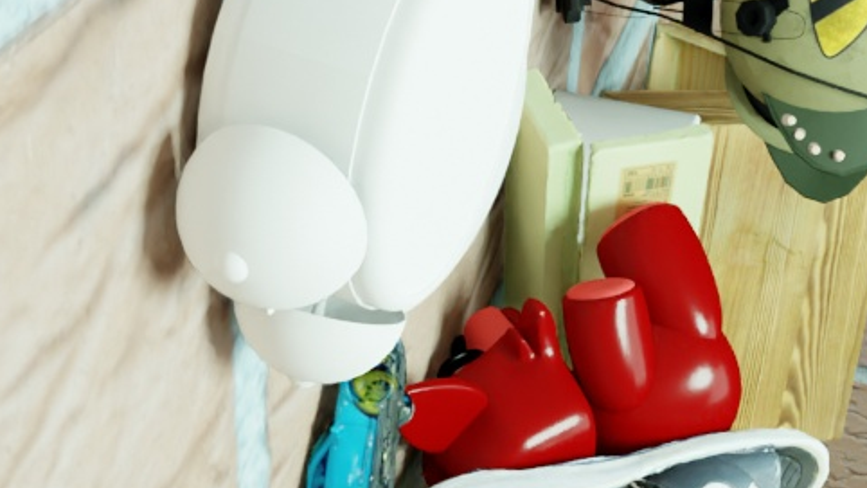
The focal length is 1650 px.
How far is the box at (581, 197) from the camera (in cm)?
91.1
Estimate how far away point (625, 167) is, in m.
0.99
